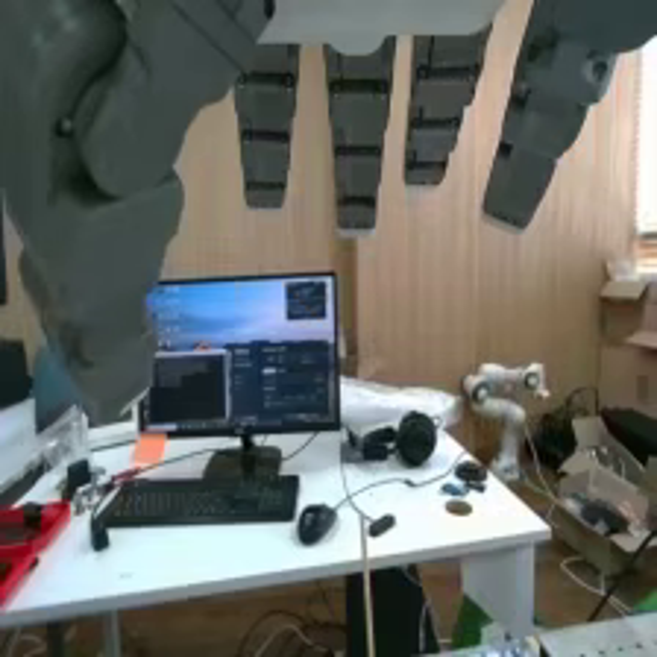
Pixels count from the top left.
Tell me how far into the scene the monitor at (244, 353) sits, measured from the camera. Answer in m. Tell me briefly.
Looks like 1.08 metres.
What distance is pixel (585, 148) from the camera at, in m? Tell me briefly.
Approximately 2.87 metres.
what is distance of pixel (259, 520) to the camera
Answer in m. Tell me briefly.
About 0.87 metres from the camera.
how far is the monitor at (244, 353) from pixel (485, 291) in real life
Answer in m. Tell me briefly.
Roughly 2.20 metres.
What is the depth value of pixel (485, 291), in m? Tell me briefly.
Close to 2.83 metres.
Give me the depth of pixel (338, 438). Answer in m. Answer in a sentence.
That's 1.26 metres.
the depth at pixel (209, 420), in m? Tell me briefly.
Around 1.07 metres.
Can you see whether pixel (268, 218) or pixel (130, 459) is farther from the camera? Answer in a sentence.
Pixel (268, 218) is deeper.
